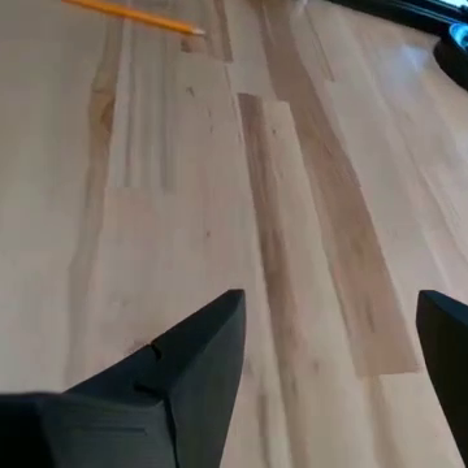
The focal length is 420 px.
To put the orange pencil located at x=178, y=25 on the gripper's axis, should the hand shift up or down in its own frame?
Up.
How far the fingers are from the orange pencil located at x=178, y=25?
33.8 centimetres.
